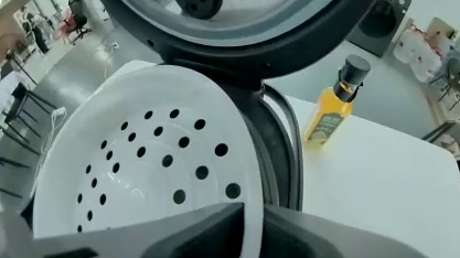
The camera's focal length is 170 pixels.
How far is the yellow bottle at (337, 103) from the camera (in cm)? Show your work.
Real size ~ 5.5 cm
Endpoints: (320, 94), (351, 110)
Apparent size = sqrt((351 - 320)**2 + (110 - 94)**2) = 35 px
Distance from the camera = focal length * real size / apparent size = 170 * 5.5 / 35 = 26.7 cm
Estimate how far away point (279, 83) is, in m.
1.594
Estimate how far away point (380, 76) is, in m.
1.684
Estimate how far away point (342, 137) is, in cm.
37.2
